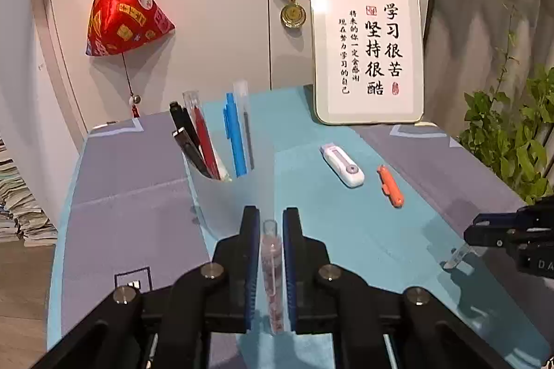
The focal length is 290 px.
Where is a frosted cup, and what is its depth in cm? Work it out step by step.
Location: (222, 202)
Edge pixels: (195, 191), (273, 168)
Span in pixels = sqrt((273 - 195)^2 + (191 - 168)^2) = 81 px
Physical span ≈ 6.9 cm
Distance = focal length * physical span / span in pixels = 290 * 6.9 / 81 = 24.7 cm
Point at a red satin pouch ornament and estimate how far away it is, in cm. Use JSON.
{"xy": [127, 19], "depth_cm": 43.1}
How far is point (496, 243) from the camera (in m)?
0.16
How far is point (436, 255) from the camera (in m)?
0.24
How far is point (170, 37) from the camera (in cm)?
60.3
